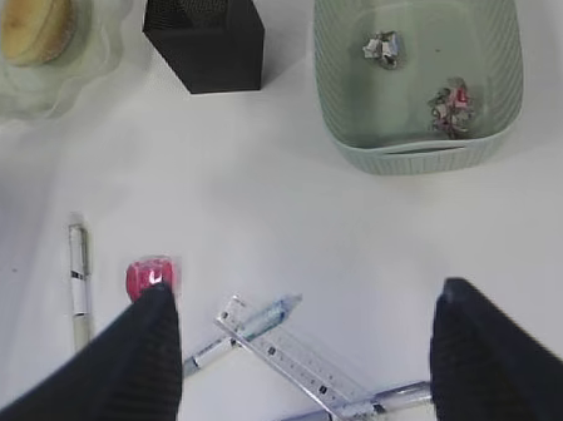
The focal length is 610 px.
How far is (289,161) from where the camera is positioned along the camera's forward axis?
55.3 cm

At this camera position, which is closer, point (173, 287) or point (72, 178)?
point (173, 287)

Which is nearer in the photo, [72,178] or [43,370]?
[43,370]

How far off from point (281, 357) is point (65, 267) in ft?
0.717

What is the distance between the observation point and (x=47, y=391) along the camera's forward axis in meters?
0.084

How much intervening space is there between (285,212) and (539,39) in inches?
10.79

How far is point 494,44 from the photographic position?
0.511 meters

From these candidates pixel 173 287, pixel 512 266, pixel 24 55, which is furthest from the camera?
pixel 24 55

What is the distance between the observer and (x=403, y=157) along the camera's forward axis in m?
0.453

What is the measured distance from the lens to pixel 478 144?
429 millimetres

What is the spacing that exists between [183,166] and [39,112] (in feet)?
0.529

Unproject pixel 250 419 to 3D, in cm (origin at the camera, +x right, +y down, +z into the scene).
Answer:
(-2.4, 16.1, 49.3)

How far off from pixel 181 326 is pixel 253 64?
0.791 ft

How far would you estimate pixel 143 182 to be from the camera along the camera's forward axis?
58.1cm

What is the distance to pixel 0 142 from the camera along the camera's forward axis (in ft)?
2.077

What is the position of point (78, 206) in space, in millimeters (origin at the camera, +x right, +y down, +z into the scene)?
(-190, -5, 589)

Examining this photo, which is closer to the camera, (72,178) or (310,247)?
(310,247)

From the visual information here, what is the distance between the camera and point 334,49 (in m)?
0.543

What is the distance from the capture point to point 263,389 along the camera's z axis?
0.498 metres

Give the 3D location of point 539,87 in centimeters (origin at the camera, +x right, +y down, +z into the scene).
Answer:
(22.3, -10.7, 52.0)

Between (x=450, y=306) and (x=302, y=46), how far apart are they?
1.685ft

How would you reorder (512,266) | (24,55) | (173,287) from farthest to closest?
(24,55) > (173,287) > (512,266)

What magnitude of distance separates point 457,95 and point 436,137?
0.043 meters
